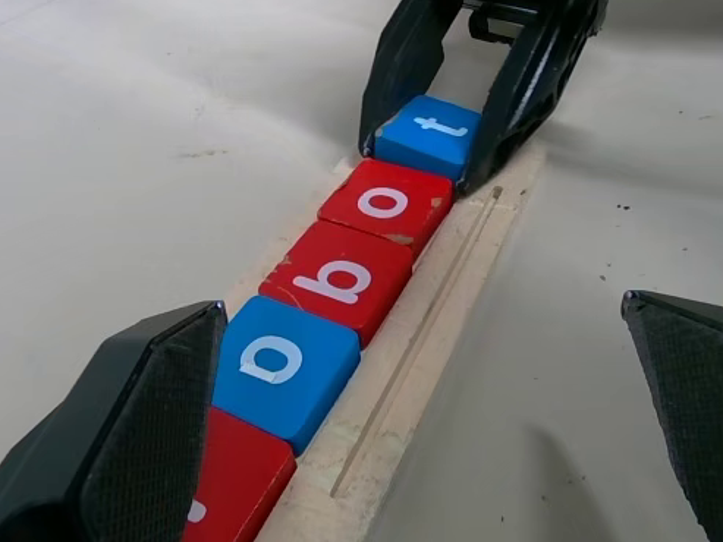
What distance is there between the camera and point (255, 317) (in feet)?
0.48

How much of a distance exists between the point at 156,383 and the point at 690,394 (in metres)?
0.07

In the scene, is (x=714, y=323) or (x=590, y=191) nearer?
(x=714, y=323)

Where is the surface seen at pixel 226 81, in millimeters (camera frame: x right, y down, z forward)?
(-57, -81, 251)

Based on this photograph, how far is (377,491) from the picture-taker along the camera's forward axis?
11.6cm

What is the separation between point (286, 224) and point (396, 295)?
0.05 m

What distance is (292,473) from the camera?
0.391 feet

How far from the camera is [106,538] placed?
0.199 feet

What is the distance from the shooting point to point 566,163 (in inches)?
7.75

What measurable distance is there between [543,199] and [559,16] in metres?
0.06

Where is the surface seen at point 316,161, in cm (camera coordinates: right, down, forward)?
(-1.6, -3.8, 20.6)

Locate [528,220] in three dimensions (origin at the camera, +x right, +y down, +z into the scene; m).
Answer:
(0.051, -0.015, 0.177)

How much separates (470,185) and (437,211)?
0.052ft

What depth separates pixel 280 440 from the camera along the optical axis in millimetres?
121

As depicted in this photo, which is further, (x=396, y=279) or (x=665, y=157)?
(x=665, y=157)

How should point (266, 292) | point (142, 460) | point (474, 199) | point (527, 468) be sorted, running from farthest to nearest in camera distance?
point (474, 199) → point (266, 292) → point (527, 468) → point (142, 460)

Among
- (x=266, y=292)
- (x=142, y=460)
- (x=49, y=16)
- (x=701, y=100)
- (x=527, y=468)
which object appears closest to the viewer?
(x=142, y=460)

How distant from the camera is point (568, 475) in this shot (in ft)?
0.39

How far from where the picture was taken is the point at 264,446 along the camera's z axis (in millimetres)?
120

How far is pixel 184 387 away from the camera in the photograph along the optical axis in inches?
3.27

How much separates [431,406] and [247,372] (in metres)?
0.04

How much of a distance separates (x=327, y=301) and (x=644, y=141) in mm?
134

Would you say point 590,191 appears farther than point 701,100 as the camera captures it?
No
